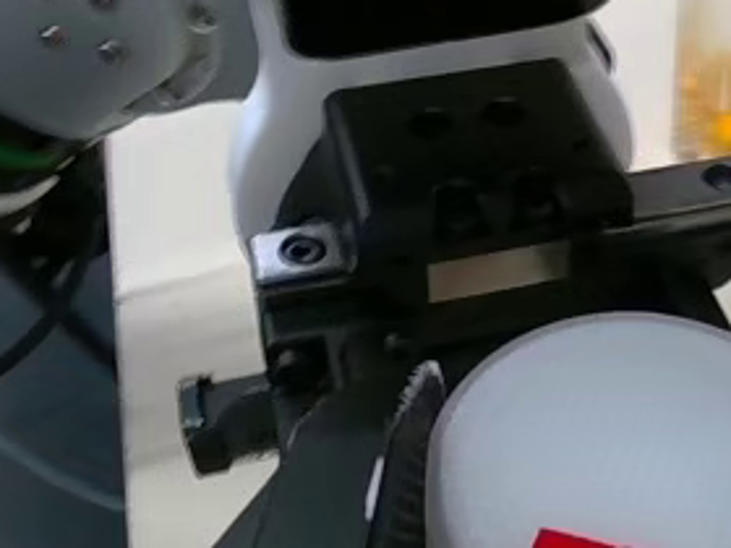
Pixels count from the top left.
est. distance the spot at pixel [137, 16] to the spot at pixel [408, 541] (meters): 0.17
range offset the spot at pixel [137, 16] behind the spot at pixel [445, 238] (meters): 0.10
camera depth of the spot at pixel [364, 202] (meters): 0.13
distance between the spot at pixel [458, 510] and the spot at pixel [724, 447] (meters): 0.02
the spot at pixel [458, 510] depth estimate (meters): 0.08
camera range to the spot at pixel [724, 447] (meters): 0.08
